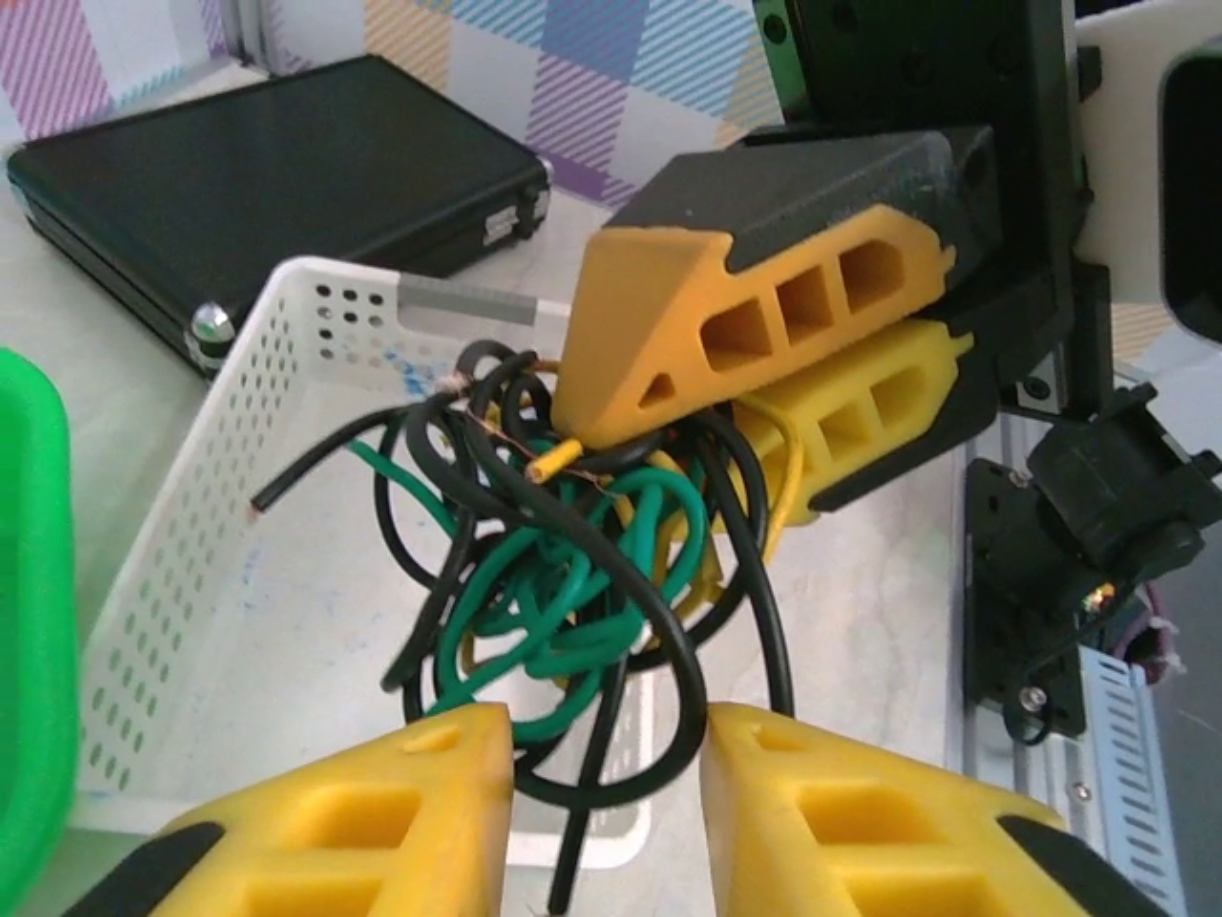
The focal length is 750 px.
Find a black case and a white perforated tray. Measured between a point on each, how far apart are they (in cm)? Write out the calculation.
Black case: pixel (346, 161), depth ~ 51.7 cm
White perforated tray: pixel (243, 640), depth ~ 36.1 cm
Offset across the image ~ 29.5 cm
Depth offset = 51.7 - 36.1 = 15.6 cm
Distance = sqrt(offset across the image**2 + depth offset**2) = sqrt(29.5**2 + 15.6**2) = 33.4 cm
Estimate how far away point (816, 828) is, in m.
0.072
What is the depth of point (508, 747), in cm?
9.0
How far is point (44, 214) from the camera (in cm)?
45.2
